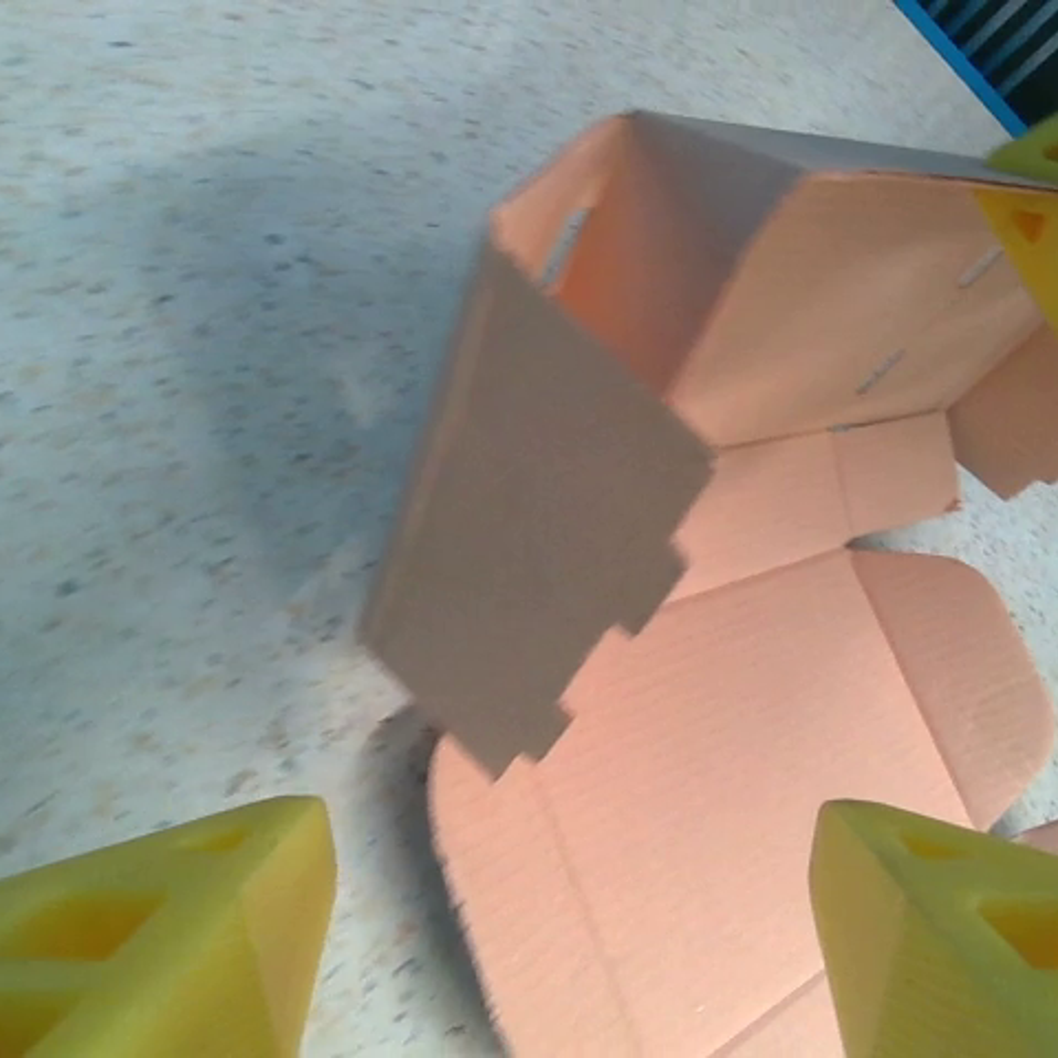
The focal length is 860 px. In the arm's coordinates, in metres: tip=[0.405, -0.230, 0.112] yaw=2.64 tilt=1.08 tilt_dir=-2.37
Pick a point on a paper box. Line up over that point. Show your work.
Paper box: pixel (737, 728)
Where the gripper would land: (337, 921)
Offset right in the picture ≈ 0.100 m
Offset up in the picture ≈ 0.053 m
Picture right, in the arm's axes = (cos(yaw), sin(yaw)) = (cos(2.64), sin(2.64)) = (-0.877, 0.481)
Picture up, in the arm's axes = (-sin(yaw), cos(yaw)) = (-0.481, -0.877)
Move = offset right · picture right + offset up · picture up = 0.100 · (-0.877, 0.481) + 0.053 · (-0.481, -0.877) = (-0.113, 0.002) m
Goal = tip + move = (0.405, -0.230) + (-0.113, 0.002) = (0.292, -0.228) m
Distance to move = √((-0.113)² + 0.002²) = 0.113 m
Lined up before the move (within 0.02 m)? 0.113 ≥ 0.02, so no
